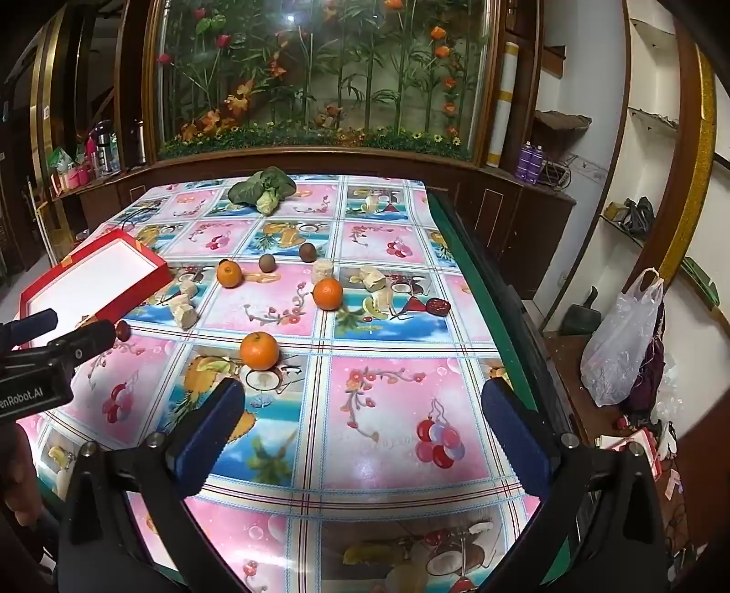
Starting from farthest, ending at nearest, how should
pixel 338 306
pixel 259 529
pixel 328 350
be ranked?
1. pixel 338 306
2. pixel 328 350
3. pixel 259 529

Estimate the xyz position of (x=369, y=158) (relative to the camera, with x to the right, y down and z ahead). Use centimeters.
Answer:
(3.5, -66.4, 119.0)

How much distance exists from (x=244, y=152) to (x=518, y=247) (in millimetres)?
1474

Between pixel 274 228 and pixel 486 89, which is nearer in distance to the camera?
pixel 274 228

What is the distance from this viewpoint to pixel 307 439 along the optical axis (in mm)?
187

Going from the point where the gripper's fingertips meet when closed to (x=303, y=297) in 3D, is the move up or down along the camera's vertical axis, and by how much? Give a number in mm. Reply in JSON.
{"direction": "up", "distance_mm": 40}

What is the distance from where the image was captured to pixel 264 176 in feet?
1.591

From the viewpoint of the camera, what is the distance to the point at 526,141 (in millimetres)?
1096

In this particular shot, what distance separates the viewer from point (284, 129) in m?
1.174

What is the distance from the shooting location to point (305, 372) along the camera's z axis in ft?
0.780

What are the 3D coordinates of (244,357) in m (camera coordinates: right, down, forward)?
(-0.101, 0.048, 0.223)

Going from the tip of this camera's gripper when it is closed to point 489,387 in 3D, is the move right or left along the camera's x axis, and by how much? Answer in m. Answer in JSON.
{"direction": "right", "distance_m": 0.047}

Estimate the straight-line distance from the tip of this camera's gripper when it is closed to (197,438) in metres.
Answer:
0.081

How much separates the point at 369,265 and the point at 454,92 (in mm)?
1291

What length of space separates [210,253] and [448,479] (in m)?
0.410

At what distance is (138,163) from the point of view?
3.719 feet

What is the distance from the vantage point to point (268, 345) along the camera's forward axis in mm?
225

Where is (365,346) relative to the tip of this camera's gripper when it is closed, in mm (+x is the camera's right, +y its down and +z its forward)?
(3, 7, 139)

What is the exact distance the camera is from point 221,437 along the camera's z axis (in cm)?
7.8

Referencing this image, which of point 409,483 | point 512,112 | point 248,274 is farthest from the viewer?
point 512,112

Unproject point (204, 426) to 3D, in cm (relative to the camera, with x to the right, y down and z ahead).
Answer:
(-4.8, 3.8, 6.9)

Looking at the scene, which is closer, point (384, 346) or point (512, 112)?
point (384, 346)

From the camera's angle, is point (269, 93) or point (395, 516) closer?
point (395, 516)

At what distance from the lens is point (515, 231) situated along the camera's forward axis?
126.7cm

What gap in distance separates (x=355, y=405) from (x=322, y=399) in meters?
0.027

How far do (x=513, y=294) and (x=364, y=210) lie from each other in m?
0.323

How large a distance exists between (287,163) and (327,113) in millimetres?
322
